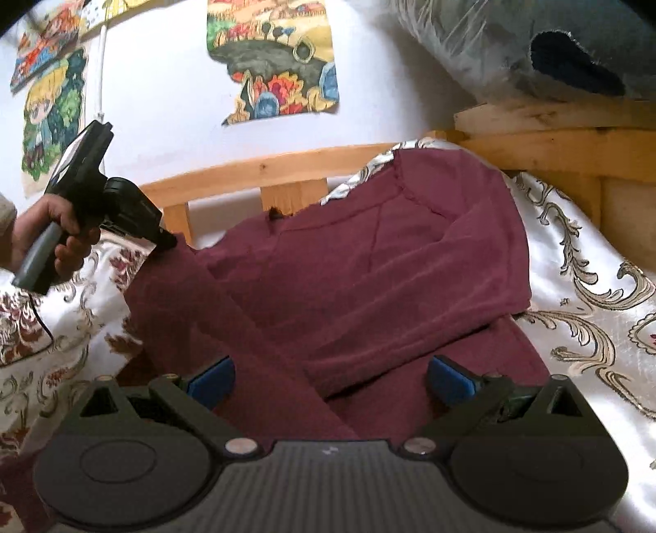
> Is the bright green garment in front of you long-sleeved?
The garment in front of me is actually maroon, not green, and it does have long sleeves.
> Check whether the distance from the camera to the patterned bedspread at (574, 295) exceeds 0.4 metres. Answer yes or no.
No.
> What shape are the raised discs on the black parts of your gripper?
The raised discs on my gripper are round.
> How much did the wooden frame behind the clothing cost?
I can't tell its price.
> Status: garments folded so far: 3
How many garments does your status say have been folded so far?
My status says 3 garments have been folded so far.
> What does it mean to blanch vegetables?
Boil them briefly, then cool in ice water.
